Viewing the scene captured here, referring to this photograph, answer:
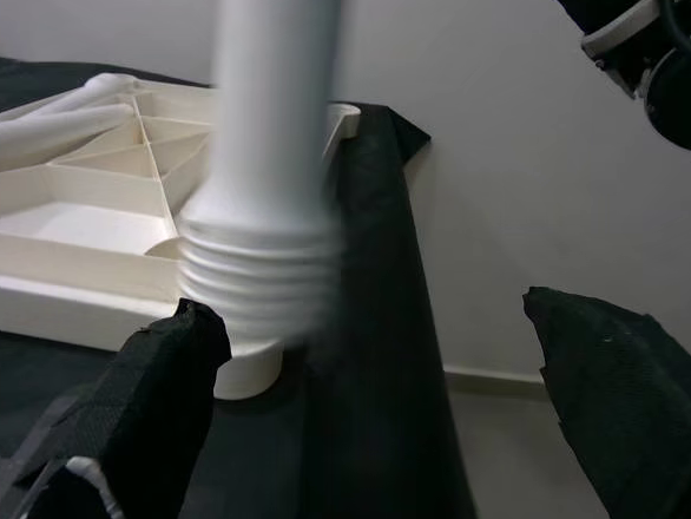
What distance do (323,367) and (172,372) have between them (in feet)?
0.651

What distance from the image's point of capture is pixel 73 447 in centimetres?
5.9

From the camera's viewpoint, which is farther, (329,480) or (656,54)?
(656,54)

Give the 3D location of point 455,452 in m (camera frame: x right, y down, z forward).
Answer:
(0.057, 0.099, 0.244)

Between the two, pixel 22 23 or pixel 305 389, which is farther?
pixel 22 23

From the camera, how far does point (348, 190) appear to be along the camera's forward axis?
497 mm

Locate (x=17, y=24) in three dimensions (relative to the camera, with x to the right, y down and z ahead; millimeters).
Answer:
(-595, -427, 874)

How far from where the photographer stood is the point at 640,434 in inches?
2.73

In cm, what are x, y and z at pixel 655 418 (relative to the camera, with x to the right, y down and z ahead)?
(4.4, 2.2, 6.7)

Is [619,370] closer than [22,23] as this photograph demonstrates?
Yes

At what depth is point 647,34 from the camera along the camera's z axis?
0.906 ft

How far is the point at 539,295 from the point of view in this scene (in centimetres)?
10.1

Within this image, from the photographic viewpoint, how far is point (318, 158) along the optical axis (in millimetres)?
231

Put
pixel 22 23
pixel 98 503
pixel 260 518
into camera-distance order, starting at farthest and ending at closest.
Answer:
pixel 22 23, pixel 260 518, pixel 98 503

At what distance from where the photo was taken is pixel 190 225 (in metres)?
0.232

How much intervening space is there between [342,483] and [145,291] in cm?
14.3

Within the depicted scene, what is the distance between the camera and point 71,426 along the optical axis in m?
0.062

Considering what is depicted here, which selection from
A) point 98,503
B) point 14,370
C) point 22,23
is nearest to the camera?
point 98,503

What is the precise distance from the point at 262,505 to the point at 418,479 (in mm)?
74

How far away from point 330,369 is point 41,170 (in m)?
0.302

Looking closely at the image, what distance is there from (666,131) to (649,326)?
27.4 centimetres

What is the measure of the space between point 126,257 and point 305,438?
0.134 m

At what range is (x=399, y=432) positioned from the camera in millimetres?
244
